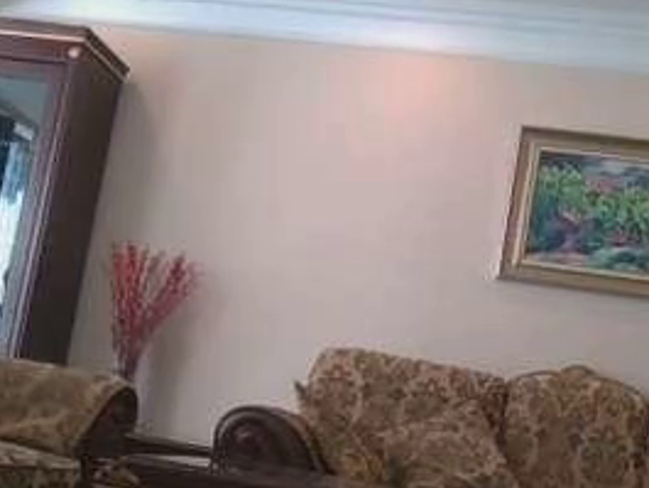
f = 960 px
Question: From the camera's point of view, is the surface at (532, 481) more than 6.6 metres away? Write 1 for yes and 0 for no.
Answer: 0

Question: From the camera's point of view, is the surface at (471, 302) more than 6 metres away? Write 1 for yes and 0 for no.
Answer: 0

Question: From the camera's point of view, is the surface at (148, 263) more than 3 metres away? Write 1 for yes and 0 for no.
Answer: 1

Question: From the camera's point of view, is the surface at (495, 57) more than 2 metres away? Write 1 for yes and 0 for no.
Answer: 1

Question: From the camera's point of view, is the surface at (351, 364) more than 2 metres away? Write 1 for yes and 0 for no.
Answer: 1

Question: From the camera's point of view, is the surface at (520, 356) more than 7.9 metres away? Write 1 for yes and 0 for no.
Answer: 0

